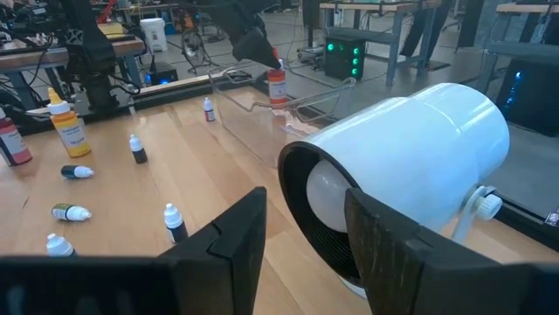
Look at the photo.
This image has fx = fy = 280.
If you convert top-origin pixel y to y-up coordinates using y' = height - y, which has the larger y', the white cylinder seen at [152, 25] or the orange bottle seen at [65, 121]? the white cylinder
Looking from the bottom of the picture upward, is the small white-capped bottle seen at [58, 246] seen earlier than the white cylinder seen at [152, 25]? yes
